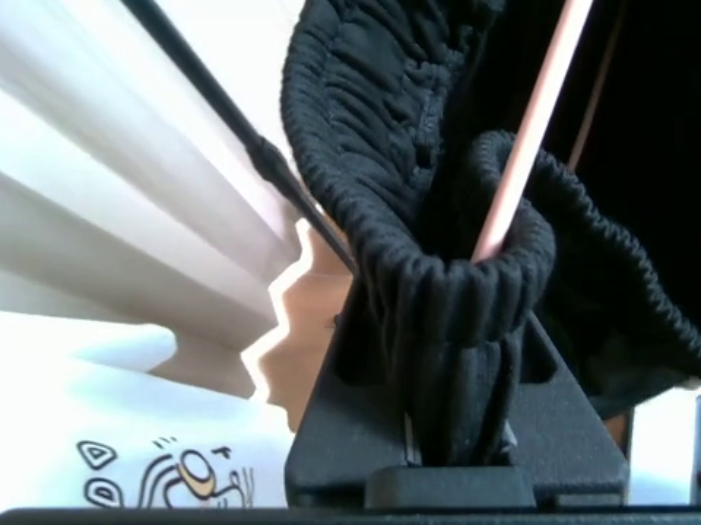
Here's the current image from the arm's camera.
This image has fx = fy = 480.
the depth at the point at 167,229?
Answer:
About 82.1 cm from the camera.
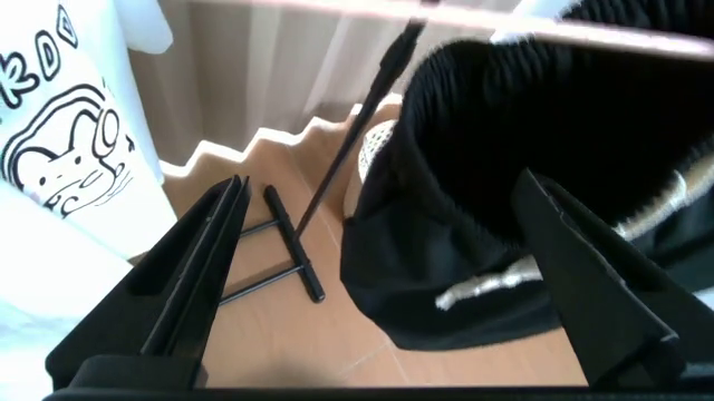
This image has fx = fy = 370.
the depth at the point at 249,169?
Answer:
About 116.7 cm from the camera.
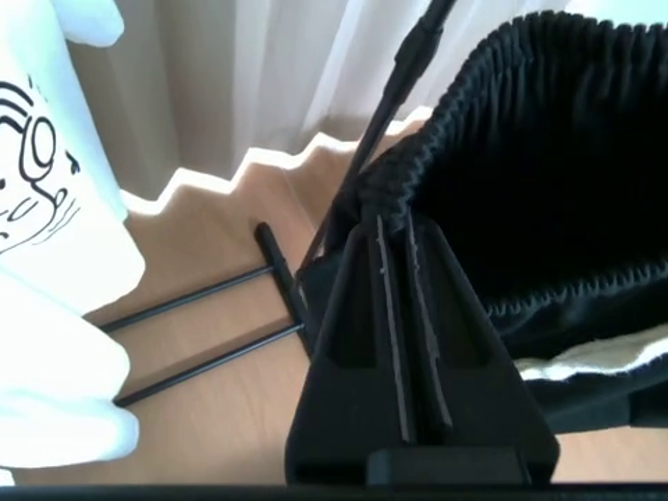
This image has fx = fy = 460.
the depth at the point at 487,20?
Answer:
About 91.7 cm from the camera.
